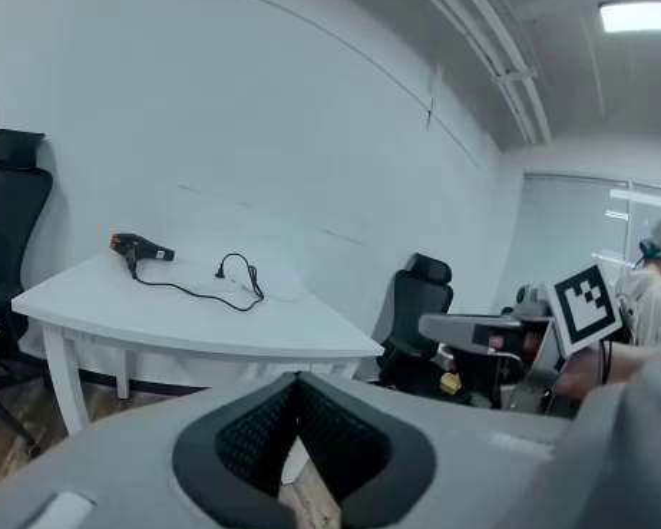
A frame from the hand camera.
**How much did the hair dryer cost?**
I can't tell the hair dryer's price from the photo.

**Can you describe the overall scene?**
This is a room with pale walls, where a table holding a hair dryer and its cord stands between two office chairs. On the right, a person's hand is at a gripper device with a square black-and-white marker on it. Part of another gripper fills the bottom of the view.

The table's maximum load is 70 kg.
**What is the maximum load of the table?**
70 kg.

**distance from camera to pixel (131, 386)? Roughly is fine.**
About 749 mm.

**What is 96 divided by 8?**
96 divided by 8 is 12.

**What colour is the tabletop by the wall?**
The tabletop is white.

